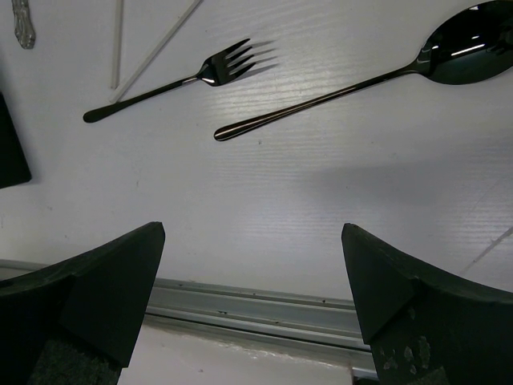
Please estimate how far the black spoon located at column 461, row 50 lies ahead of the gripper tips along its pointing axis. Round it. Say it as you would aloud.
Eight centimetres

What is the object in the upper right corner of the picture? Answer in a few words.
A dark, shiny spoon

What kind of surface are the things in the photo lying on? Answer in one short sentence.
They are lying on a flat, pale whitish-grey surface.

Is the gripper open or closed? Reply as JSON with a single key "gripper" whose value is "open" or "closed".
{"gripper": "open"}

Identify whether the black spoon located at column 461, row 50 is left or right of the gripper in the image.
Right

